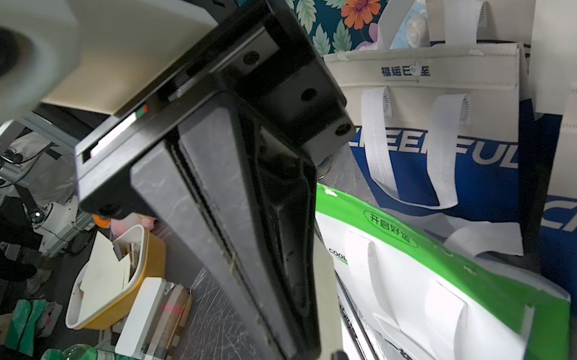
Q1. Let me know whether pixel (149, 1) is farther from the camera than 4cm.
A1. yes

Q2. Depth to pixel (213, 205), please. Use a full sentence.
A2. The distance from the camera to pixel (213, 205) is 10.8cm.

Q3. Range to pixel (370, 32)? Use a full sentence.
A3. The distance from the camera to pixel (370, 32) is 78.2cm.

